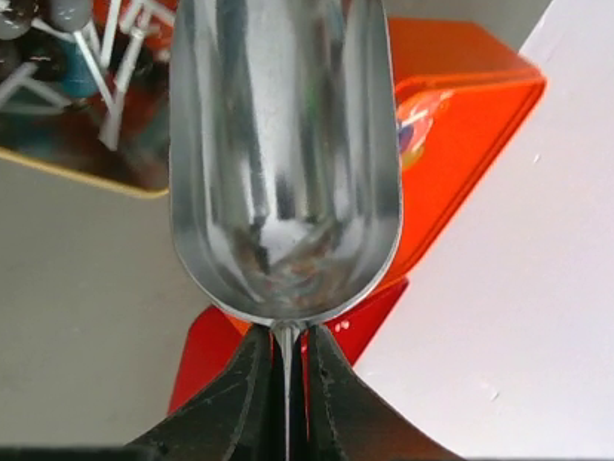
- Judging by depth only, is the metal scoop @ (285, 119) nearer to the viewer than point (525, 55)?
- yes
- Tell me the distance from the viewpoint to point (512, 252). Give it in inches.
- around 20in
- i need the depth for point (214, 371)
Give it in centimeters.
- around 39cm
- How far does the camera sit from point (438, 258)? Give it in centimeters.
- around 56cm
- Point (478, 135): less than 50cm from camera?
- yes
